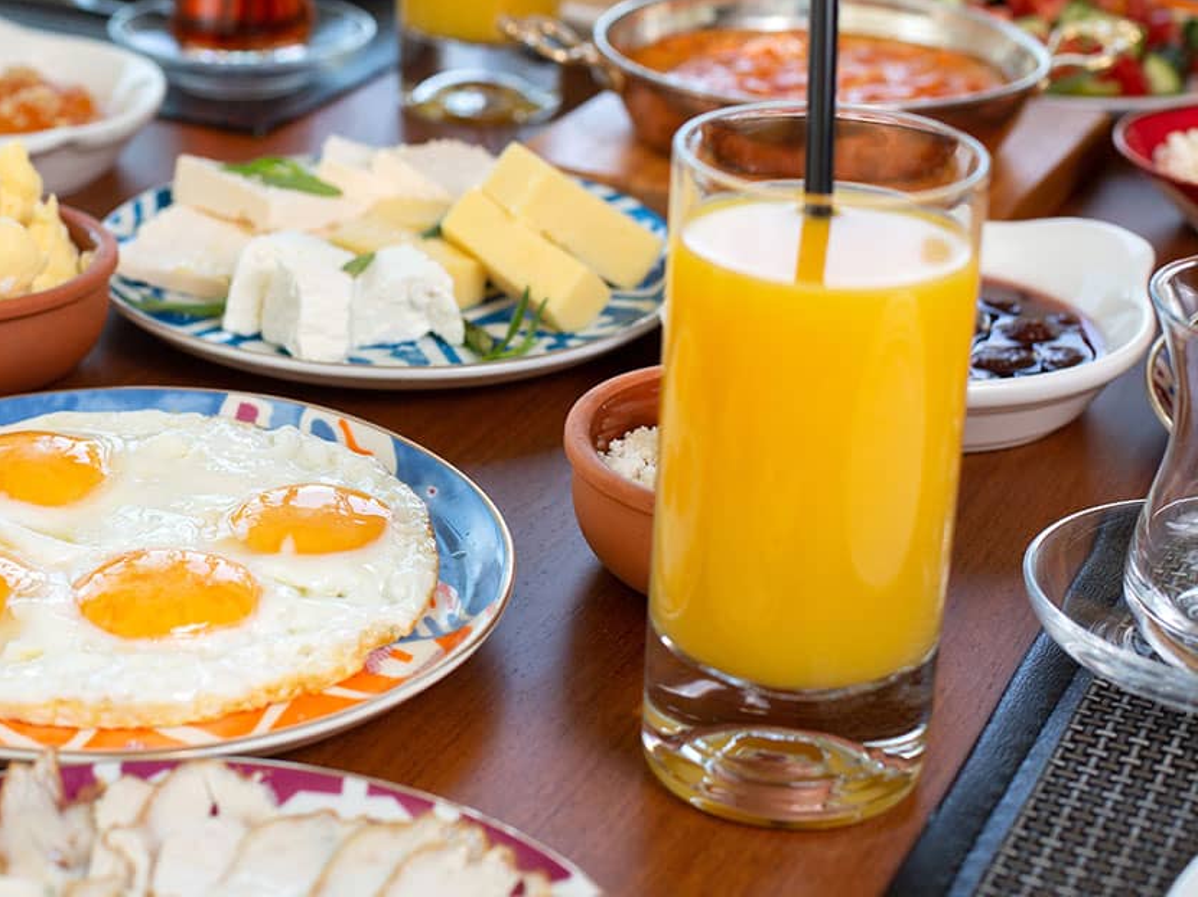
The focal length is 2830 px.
Input: How big is the second glass of orange juice at column 806, row 457 along its longest side (cm)? Number only.
Output: 16.6
Input: Looking at the picture, what's the actual width of the second glass of orange juice at column 806, row 457 (cm)? Number only.
Output: 6.9
Input: Give the depth of the copper pan relative to the camera. (Unit: cm) Number only.
Output: 108.9
Input: how far is the plate of fried eggs at column 119, row 576 from the colorful patterned plate at column 223, row 734 in real life
(Unit: cm) Number only.
Output: 5.9
